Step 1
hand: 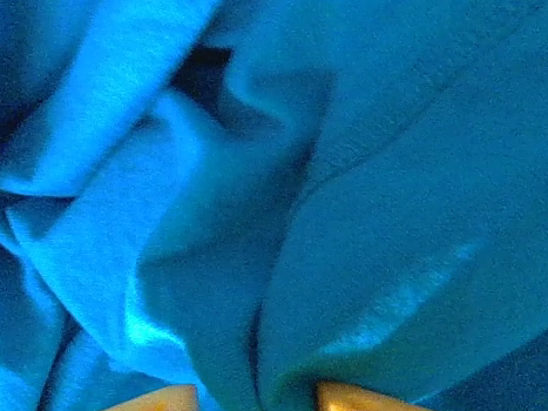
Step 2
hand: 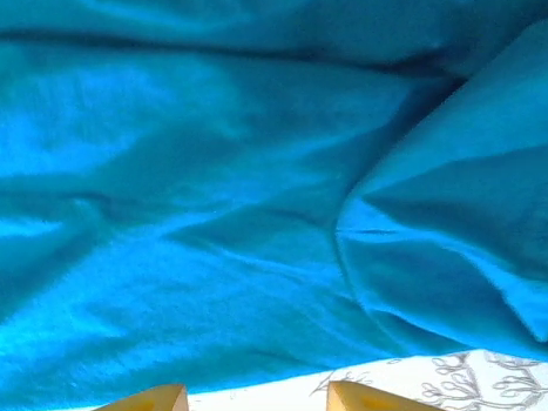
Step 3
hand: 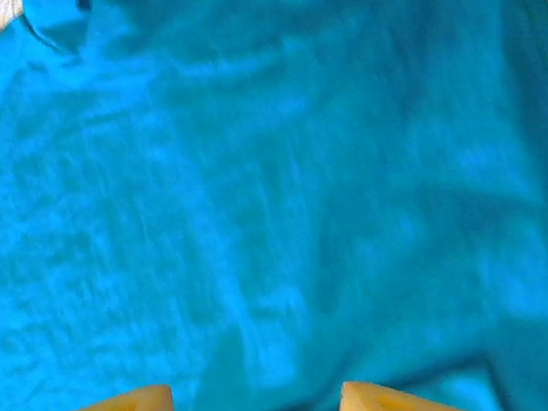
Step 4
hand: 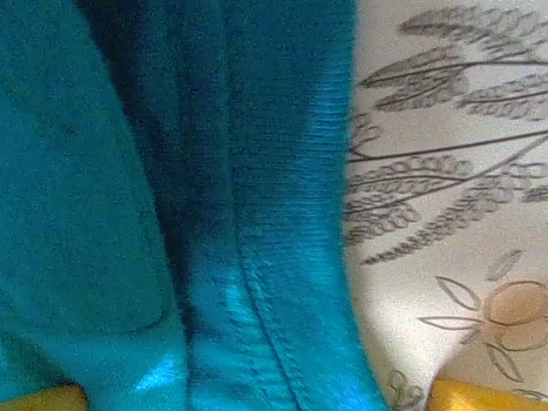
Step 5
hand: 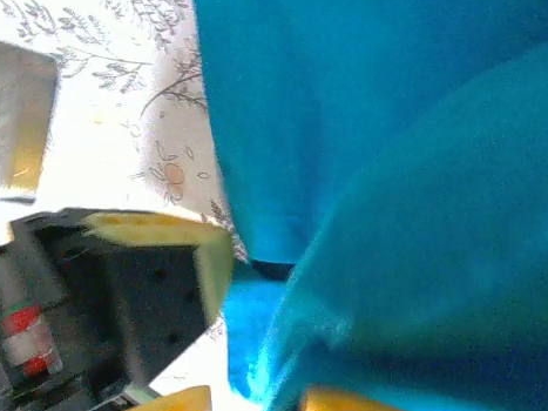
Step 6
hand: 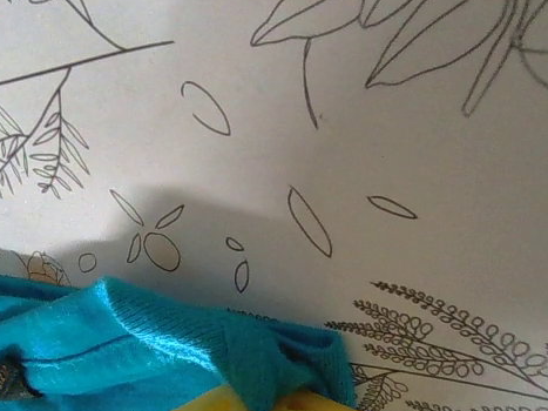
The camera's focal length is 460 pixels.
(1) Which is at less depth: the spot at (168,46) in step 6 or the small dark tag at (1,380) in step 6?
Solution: spot at (168,46) in step 6
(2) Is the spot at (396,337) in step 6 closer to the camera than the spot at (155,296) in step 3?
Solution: Yes.
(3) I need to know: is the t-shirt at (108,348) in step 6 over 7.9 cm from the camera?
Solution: Yes.
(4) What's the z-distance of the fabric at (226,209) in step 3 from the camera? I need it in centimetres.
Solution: 20.2
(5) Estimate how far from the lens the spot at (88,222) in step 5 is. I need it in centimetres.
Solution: 16.9
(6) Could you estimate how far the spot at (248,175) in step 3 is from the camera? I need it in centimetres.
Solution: 19.7
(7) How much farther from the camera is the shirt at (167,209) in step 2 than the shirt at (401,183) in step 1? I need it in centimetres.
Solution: 9.3
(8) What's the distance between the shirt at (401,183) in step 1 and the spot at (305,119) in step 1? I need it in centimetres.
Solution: 2.3
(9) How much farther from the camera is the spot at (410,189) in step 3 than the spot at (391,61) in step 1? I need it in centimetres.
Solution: 9.2
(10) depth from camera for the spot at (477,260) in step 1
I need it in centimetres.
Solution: 8.0
